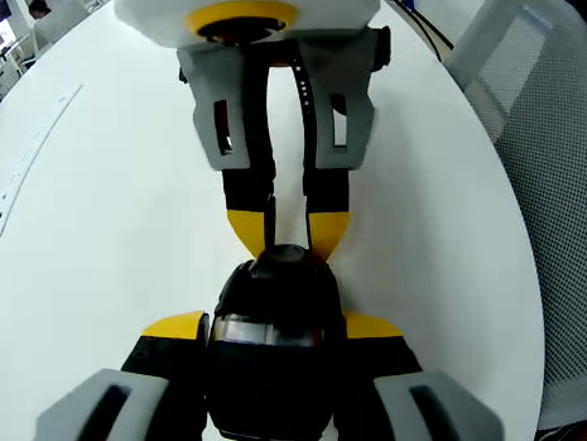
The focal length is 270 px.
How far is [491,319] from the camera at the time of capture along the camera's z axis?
13.6cm

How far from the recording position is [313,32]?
0.247 feet

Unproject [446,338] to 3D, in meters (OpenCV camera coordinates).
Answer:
(0.096, 0.076, 0.136)

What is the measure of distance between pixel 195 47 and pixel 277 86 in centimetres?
17.9

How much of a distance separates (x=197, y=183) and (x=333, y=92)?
134 mm

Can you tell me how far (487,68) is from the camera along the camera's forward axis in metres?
0.23

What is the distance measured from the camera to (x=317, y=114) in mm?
106

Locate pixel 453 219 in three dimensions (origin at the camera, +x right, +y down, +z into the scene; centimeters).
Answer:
(11.9, 0.2, 17.2)

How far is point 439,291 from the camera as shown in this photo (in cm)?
15.0

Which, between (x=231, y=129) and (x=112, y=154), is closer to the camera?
(x=231, y=129)

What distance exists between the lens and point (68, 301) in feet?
0.49

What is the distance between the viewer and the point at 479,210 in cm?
17.4

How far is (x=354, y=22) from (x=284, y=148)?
0.15m

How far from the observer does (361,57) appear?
0.293 ft

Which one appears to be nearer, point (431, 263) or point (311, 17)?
point (311, 17)

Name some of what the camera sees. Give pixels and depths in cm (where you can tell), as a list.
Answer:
- power strip (30, 157)
- case (268, 353): 7.3 cm

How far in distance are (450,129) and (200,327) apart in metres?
0.26

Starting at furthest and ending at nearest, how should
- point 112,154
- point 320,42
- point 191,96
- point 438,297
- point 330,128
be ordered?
point 191,96 → point 112,154 → point 438,297 → point 330,128 → point 320,42
